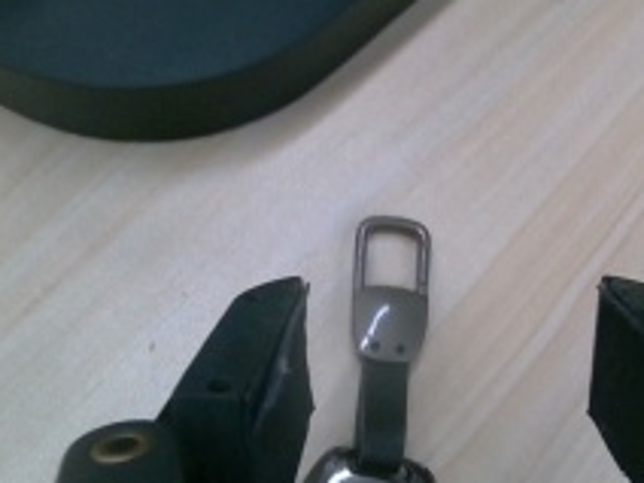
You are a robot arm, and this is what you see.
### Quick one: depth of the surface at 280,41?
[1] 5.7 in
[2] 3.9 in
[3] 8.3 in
3

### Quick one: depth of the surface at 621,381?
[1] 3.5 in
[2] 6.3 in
1

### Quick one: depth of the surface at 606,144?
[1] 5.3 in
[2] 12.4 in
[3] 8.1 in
3

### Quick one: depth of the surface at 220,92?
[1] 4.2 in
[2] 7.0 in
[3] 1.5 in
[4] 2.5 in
2

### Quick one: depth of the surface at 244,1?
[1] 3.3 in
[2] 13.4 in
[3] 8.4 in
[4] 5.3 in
3

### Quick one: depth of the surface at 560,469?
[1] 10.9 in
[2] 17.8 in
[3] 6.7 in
3

